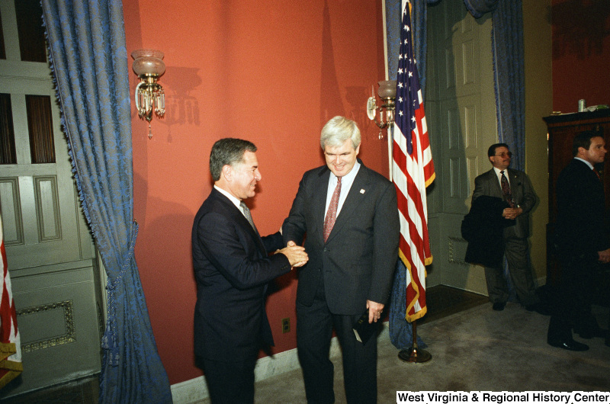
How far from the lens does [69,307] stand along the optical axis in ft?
10.3

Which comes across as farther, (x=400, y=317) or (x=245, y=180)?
(x=400, y=317)

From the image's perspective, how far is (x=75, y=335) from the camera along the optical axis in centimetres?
314

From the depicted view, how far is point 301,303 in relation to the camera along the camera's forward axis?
2.34m

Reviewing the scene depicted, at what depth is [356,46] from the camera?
3.55m

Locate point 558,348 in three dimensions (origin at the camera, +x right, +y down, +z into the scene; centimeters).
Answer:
(219, 127, 340)

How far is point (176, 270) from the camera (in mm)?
2809

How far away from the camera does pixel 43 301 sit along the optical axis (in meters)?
3.04

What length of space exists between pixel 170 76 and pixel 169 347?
1.90 m

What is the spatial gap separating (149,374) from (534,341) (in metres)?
3.23

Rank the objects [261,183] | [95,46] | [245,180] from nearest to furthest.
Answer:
1. [245,180]
2. [95,46]
3. [261,183]

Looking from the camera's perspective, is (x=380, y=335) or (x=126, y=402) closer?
(x=126, y=402)

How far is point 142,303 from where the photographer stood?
8.34ft

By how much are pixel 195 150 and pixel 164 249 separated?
0.74m

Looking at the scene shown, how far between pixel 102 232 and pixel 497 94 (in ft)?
14.2

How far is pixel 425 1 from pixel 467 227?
7.73 ft

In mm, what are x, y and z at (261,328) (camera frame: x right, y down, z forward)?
(-233, 670, 2092)

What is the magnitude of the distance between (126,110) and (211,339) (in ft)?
5.01

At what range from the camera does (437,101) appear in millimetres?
5309

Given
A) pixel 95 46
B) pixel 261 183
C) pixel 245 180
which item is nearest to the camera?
pixel 245 180

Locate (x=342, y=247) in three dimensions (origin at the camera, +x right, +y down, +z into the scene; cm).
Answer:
(21, 25, 221)

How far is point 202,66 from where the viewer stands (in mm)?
2832
